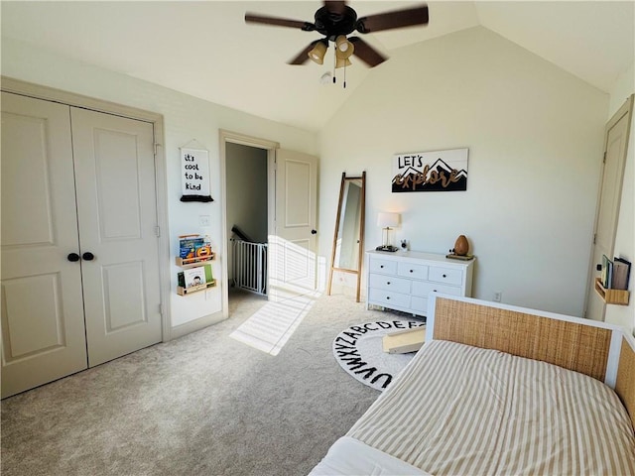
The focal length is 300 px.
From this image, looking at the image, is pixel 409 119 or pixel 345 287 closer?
pixel 409 119

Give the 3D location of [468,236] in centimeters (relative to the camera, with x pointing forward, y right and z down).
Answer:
(360, 179, -2)

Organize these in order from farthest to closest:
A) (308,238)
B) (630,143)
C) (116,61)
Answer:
(308,238) → (116,61) → (630,143)

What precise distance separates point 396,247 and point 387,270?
0.44m

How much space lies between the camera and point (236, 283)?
194 inches

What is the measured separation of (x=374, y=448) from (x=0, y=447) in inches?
84.6

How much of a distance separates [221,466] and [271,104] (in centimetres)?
351

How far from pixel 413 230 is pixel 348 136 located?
1648 mm

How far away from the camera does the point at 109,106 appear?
2.47 metres

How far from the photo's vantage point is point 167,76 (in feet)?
8.96

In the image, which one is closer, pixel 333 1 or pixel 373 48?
pixel 333 1

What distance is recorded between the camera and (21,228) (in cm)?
212

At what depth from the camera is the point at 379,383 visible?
2.37 metres

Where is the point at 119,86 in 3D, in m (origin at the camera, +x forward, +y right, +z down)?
(2.53, -1.65, -1.26)

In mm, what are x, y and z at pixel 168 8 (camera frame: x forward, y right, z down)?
(2205, -1085, -1669)

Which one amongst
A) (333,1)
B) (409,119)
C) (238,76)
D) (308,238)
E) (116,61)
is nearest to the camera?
(333,1)

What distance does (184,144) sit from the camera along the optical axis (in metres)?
3.02

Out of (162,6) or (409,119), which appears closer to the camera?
(162,6)

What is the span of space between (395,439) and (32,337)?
2.64m

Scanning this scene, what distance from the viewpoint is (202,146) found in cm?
318

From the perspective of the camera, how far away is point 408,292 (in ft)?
11.9

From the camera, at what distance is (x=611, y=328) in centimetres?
155

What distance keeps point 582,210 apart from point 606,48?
59.4 inches
